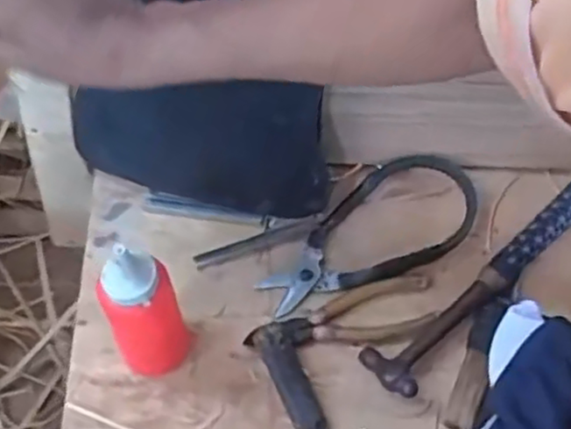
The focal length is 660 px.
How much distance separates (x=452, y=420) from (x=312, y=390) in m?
0.110

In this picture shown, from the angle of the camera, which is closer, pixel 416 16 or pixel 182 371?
pixel 416 16

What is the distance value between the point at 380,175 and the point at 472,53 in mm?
270

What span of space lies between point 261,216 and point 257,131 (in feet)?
0.393

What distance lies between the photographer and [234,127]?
1.698 feet

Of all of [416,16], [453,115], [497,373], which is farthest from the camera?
[453,115]

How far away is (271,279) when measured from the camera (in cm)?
59.3

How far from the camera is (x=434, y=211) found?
2.146ft

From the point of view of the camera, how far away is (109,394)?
544 mm

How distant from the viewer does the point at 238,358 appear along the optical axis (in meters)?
0.567

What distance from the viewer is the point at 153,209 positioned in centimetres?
62.1

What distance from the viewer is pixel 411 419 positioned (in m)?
0.554

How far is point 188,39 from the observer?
37.2 centimetres

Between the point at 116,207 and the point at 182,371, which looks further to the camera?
the point at 116,207

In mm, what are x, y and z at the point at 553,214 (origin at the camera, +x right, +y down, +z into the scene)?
(244, -1, 616)

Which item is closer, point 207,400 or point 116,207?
point 207,400

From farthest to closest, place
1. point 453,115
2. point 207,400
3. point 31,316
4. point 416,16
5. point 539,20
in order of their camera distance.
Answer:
point 31,316, point 453,115, point 207,400, point 416,16, point 539,20

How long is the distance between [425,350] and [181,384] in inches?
8.13

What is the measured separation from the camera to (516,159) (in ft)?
2.144

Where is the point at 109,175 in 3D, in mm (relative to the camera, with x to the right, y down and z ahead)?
(-170, -38, 628)

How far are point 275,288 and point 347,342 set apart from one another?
7.7 cm

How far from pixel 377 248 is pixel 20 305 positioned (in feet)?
1.650

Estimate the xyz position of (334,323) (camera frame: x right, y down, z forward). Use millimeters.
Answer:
(42, 93, 577)
